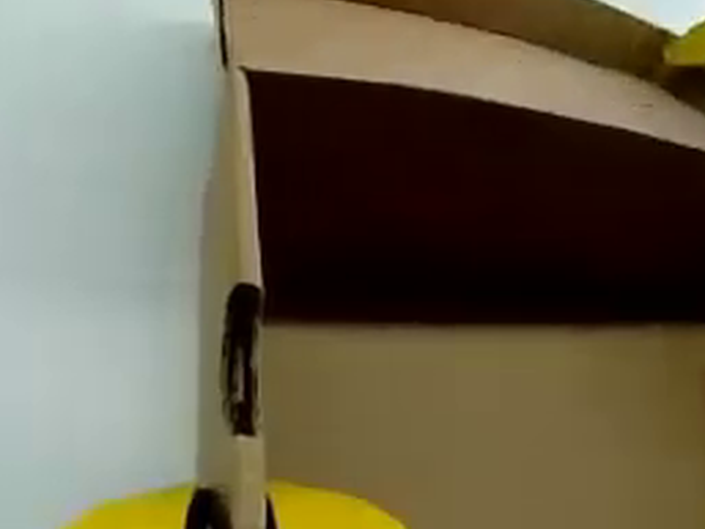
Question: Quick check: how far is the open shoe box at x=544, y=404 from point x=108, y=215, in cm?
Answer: Approx. 17.7 centimetres.

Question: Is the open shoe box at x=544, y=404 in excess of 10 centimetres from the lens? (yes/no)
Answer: Yes.

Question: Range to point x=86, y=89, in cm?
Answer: Approx. 23.4 centimetres.

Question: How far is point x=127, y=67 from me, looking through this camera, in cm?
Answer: Approx. 24.9 centimetres.

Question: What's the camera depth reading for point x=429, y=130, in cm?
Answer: Approx. 15.7 centimetres.

